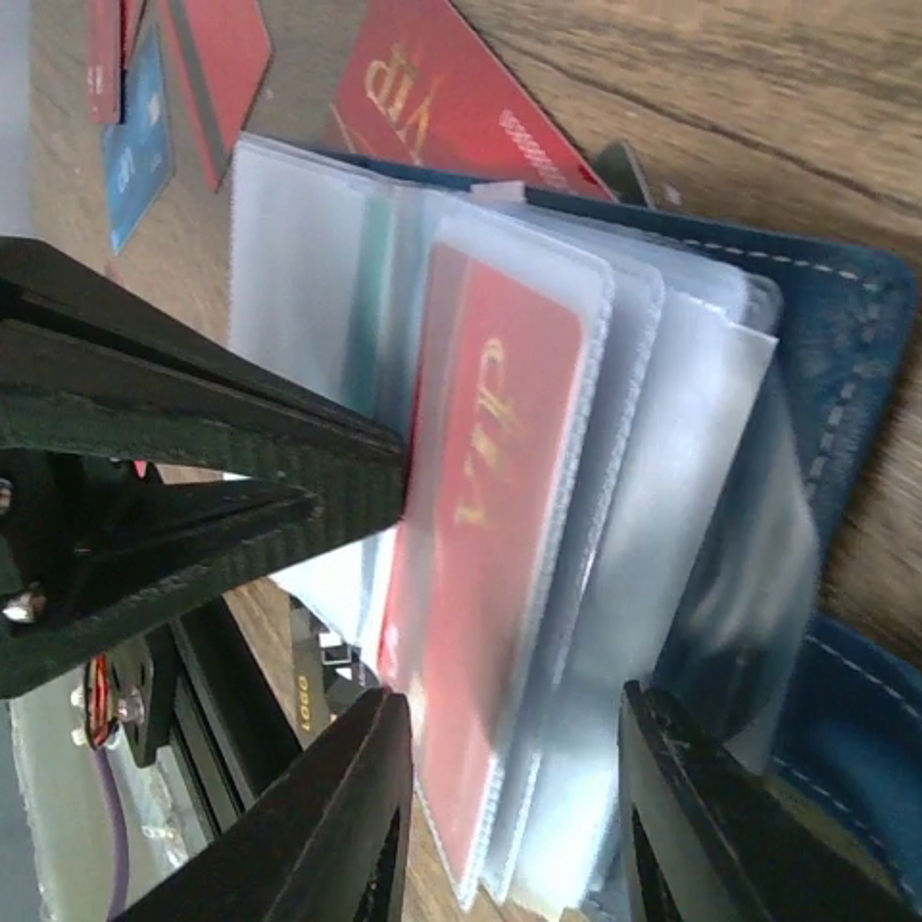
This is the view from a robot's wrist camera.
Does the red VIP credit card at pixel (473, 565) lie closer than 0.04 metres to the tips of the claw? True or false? true
